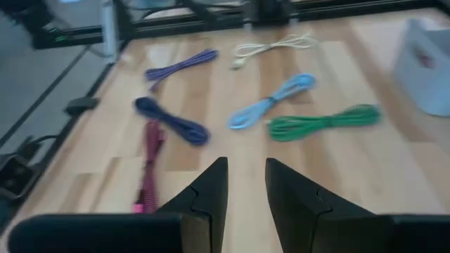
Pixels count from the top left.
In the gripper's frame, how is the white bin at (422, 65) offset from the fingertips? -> right by 25.4 cm, up by 2.6 cm, forward by 22.2 cm
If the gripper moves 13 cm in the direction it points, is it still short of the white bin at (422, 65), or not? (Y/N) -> Y
